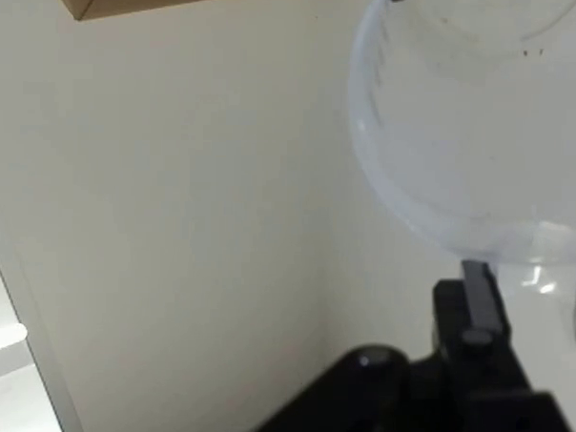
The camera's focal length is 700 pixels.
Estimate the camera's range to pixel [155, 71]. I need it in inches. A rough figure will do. Roughly 37 in.
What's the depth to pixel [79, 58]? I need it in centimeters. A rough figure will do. About 90 cm.
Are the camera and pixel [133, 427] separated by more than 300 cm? No.
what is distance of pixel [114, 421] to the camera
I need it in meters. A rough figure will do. About 1.32 m.
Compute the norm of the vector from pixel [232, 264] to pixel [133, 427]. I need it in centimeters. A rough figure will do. 39 cm
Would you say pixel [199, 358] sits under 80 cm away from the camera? No.
